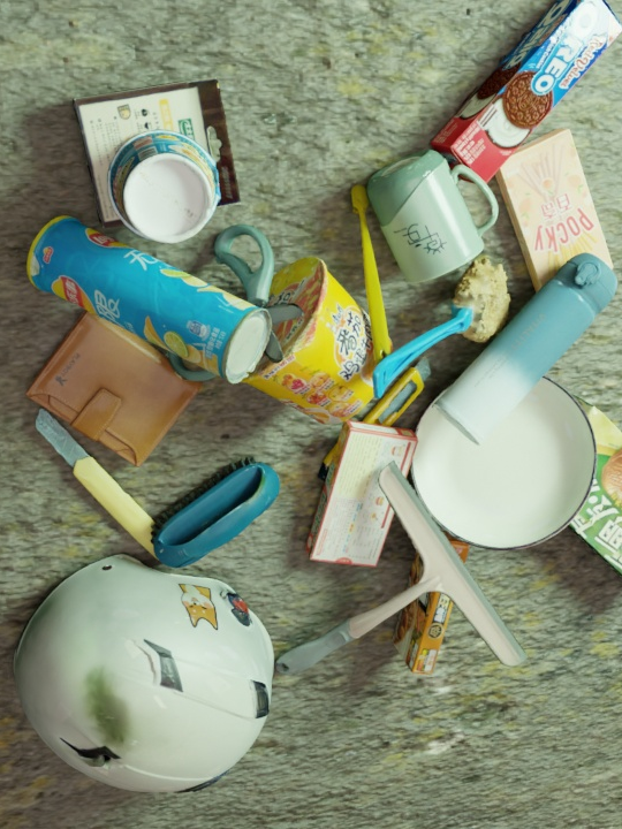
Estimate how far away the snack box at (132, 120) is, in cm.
94.6
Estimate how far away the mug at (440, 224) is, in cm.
101.3
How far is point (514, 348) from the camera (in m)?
1.030
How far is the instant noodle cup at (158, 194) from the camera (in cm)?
88.4
